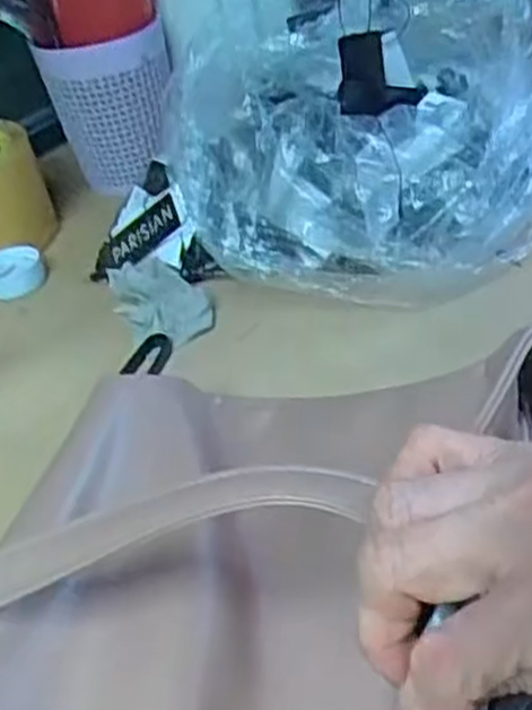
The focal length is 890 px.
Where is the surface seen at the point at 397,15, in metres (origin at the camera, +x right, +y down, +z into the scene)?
(0.087, -0.224, 0.585)

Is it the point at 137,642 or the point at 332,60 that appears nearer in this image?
the point at 137,642

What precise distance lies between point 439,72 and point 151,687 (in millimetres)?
465

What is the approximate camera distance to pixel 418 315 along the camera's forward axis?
0.524 meters

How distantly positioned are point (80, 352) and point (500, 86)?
1.048 feet

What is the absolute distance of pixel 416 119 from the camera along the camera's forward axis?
511 millimetres

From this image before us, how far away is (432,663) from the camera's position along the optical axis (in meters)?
0.224

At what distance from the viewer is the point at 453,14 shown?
0.591m

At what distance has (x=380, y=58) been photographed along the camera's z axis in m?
0.596

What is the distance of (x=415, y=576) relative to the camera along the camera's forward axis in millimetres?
232

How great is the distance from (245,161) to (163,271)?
0.283 ft

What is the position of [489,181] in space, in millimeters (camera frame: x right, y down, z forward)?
(135, -105, 532)

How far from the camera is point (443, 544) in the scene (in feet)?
0.761

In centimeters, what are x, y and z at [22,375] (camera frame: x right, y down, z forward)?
(-14.8, 1.3, 55.8)

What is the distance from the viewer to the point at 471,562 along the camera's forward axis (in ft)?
0.755

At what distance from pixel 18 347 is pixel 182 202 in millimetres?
139

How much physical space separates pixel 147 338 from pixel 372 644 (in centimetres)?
31.9

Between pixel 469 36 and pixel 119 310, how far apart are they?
30.0 cm

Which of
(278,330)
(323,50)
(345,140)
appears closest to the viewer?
(345,140)

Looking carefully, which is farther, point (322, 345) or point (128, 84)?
point (128, 84)

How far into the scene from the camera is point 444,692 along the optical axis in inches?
8.75

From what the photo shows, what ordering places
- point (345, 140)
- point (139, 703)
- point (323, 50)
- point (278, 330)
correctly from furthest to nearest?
1. point (323, 50)
2. point (278, 330)
3. point (345, 140)
4. point (139, 703)
